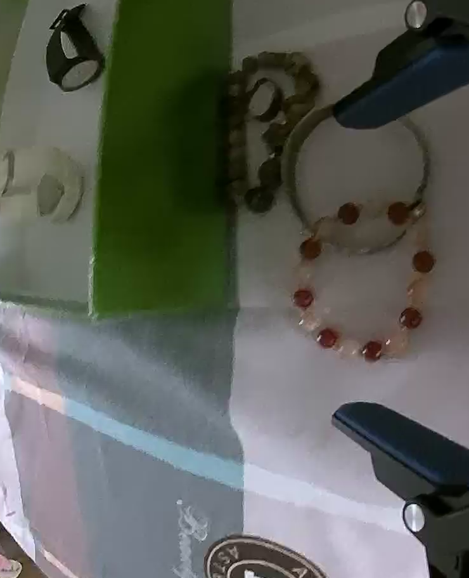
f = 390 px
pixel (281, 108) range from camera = 6.2 in.
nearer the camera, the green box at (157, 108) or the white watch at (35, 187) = The green box.
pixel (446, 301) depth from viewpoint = 4.9 in.
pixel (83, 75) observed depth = 8.7 in.
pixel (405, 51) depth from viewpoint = 2.7 in.
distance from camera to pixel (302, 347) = 6.1 in.
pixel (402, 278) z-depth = 5.2 in.
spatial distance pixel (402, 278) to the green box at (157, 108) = 4.3 in.
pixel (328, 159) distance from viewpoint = 5.8 in.
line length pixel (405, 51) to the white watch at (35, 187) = 8.4 in.
